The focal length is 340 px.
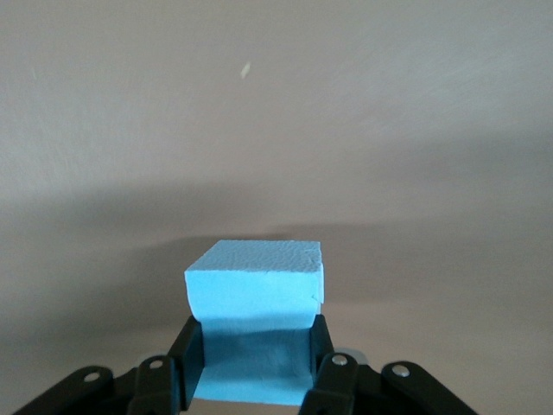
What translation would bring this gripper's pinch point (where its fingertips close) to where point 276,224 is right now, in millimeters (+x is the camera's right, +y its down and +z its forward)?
(9, -48, 86)

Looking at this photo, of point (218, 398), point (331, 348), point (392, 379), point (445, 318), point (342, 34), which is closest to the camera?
point (392, 379)

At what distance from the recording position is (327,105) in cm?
23.5

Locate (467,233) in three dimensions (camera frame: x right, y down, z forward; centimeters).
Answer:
(14.4, 1.8, 25.2)

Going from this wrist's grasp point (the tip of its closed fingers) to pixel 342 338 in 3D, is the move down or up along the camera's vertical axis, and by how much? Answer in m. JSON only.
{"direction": "down", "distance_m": 0.044}

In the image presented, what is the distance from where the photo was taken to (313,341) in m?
0.134

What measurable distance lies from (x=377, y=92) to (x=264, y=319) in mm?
176

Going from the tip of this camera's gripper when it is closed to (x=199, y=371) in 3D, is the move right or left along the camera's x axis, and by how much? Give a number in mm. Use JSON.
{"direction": "left", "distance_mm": 23}

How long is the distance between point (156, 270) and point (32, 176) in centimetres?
11.2

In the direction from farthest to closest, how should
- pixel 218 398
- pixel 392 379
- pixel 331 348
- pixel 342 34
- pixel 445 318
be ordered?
pixel 445 318 > pixel 342 34 > pixel 218 398 > pixel 331 348 > pixel 392 379

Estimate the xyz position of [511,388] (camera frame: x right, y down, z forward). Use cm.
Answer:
(19.5, 15.0, 27.7)

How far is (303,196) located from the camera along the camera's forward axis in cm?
24.6

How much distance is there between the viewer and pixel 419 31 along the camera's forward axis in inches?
8.91

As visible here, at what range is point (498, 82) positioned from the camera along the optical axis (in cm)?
23.2

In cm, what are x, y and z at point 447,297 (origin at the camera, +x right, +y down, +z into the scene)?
(13.3, 7.0, 26.2)

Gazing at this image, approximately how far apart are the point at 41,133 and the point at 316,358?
242 millimetres

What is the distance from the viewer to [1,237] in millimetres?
249

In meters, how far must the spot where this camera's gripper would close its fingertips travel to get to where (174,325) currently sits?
0.127

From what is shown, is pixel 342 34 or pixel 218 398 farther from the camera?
pixel 342 34

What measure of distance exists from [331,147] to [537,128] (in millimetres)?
149

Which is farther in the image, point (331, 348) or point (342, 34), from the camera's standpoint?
point (342, 34)

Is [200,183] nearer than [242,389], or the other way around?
[242,389]

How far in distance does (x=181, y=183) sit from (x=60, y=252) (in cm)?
10.8

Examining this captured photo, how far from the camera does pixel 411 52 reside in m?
0.229

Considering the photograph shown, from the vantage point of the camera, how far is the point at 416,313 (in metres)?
0.264

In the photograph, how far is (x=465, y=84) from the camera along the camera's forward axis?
23.3 cm

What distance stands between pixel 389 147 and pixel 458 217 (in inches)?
2.98
